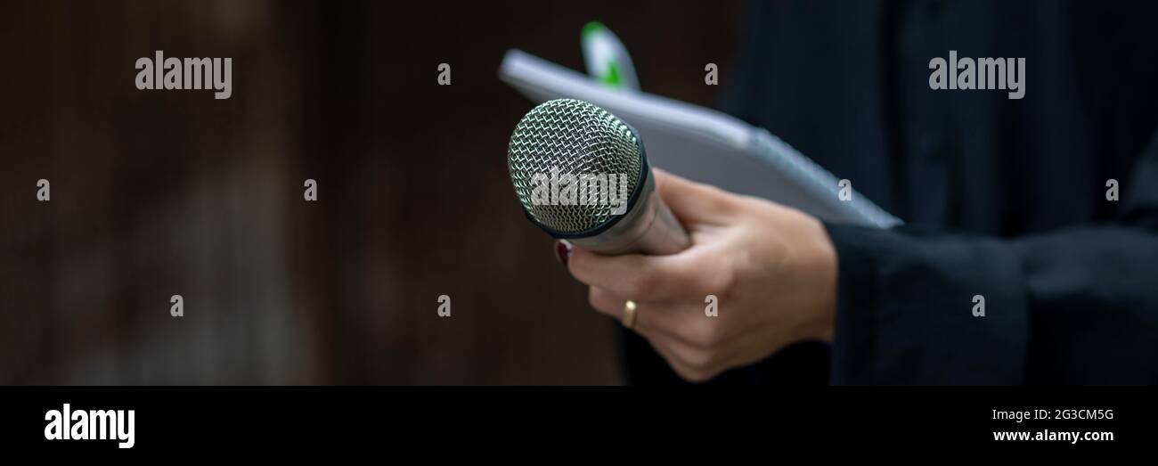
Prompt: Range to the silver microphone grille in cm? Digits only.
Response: 41.9

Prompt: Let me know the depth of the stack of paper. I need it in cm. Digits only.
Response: 53.2

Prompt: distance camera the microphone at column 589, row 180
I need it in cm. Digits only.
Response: 41.8

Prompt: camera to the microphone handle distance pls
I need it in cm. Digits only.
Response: 45.3

